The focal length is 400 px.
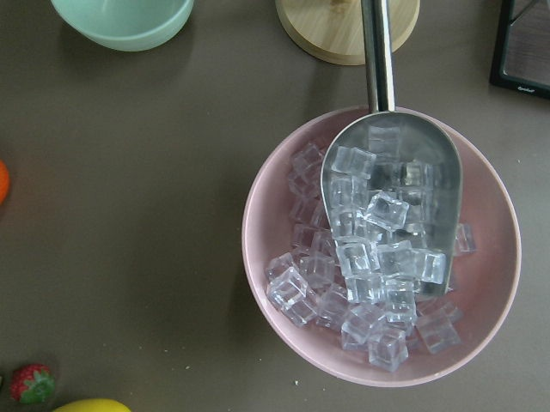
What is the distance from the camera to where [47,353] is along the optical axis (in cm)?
35.7

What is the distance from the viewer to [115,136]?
39.1cm

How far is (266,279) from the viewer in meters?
0.32

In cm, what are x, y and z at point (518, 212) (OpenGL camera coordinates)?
(23.8, -0.8, -38.9)

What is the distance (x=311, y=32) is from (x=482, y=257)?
0.27 meters

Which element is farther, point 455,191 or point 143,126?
point 143,126

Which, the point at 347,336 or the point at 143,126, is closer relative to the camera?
the point at 347,336

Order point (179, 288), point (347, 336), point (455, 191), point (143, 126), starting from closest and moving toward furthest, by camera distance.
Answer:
point (455, 191), point (347, 336), point (179, 288), point (143, 126)

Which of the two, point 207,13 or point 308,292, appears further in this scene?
point 207,13

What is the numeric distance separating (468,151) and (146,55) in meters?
0.32

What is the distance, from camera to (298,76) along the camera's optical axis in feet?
1.33

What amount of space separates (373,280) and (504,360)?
0.18 metres

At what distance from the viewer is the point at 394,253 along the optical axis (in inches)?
11.29

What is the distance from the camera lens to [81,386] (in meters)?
0.35

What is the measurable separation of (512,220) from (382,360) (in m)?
0.14

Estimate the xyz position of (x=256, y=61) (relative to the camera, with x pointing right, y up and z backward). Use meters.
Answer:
(-0.020, 0.147, -0.407)

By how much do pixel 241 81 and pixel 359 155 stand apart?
0.547 feet

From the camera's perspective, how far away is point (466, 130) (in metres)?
0.40

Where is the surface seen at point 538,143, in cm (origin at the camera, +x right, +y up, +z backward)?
(26.5, 6.2, -40.0)

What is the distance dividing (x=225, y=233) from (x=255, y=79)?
159mm

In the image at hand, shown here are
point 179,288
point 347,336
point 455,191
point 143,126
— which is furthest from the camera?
point 143,126

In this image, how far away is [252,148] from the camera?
392 millimetres

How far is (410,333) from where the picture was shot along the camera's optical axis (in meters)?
0.30
